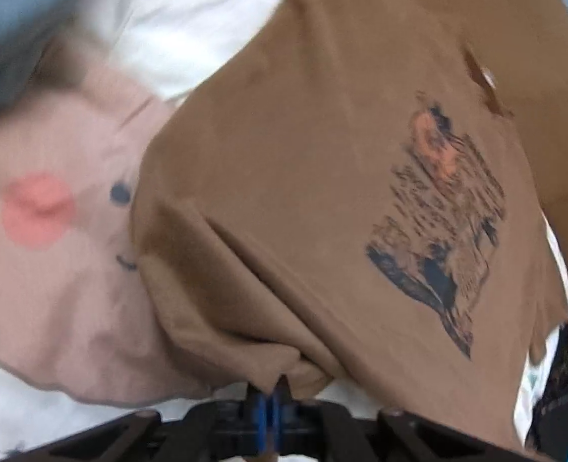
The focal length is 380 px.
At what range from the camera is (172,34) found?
0.213m

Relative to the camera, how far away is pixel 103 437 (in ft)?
0.243

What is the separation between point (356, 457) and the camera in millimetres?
67

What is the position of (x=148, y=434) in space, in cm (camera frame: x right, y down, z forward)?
(-3.4, 5.0, 7.8)

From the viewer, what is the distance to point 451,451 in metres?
0.073

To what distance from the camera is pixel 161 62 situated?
20.8 cm

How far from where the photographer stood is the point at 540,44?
499mm

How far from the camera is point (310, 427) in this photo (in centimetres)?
9.5

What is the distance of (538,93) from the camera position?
0.558m

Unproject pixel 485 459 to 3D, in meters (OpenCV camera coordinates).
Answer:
(0.045, 0.047, 0.061)

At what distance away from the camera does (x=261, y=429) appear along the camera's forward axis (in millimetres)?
95

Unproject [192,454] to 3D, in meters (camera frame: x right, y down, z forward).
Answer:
(-0.019, 0.047, 0.068)
